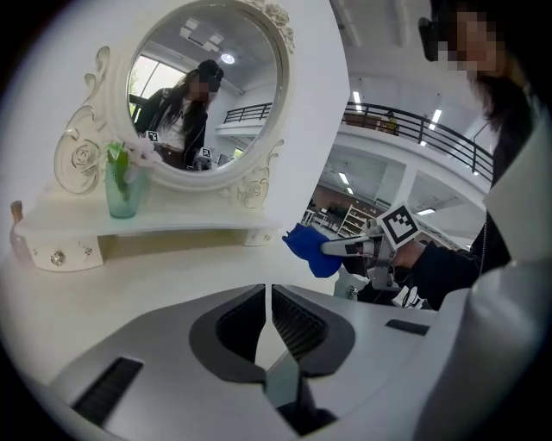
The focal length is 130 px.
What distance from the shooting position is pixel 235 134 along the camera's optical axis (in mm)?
377

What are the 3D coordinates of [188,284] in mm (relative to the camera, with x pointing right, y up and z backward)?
(-174, -133, -222)

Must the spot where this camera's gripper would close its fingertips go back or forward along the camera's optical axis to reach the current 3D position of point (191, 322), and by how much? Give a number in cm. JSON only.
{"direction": "back", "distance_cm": 6.2}

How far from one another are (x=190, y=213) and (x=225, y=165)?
189mm

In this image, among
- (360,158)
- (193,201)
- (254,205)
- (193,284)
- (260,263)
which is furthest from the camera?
(360,158)

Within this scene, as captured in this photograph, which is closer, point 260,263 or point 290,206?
point 260,263

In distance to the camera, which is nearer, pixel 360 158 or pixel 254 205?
pixel 254 205

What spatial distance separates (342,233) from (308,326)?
16.628 feet

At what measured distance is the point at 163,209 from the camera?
263 millimetres

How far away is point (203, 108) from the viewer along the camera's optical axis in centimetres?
26.5

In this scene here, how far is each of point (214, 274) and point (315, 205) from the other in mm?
5014

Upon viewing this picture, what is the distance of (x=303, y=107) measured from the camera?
462 millimetres

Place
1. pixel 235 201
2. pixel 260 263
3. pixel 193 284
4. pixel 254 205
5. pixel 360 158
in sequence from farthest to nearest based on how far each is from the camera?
1. pixel 360 158
2. pixel 254 205
3. pixel 235 201
4. pixel 260 263
5. pixel 193 284

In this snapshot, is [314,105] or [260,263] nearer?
[260,263]

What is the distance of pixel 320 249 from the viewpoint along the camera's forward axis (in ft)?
0.875

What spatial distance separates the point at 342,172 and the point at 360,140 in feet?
6.212

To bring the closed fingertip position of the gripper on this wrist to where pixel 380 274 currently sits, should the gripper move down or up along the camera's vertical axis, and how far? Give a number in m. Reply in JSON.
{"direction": "down", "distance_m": 0.047}

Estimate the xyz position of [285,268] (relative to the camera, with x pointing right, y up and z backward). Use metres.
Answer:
(0.037, -0.164, -0.421)

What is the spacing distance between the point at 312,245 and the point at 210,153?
15.10 inches

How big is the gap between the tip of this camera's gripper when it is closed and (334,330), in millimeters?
67

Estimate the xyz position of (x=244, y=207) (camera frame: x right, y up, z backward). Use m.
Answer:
(-0.115, 0.049, -0.501)

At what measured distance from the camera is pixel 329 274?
249 mm

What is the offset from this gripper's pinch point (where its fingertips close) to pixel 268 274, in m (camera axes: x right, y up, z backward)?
(-0.023, -0.106, -0.252)

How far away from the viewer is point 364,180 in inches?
151.30

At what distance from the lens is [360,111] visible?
219.3 centimetres

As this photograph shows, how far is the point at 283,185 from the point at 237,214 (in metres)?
0.287

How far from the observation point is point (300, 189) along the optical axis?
2.608 ft
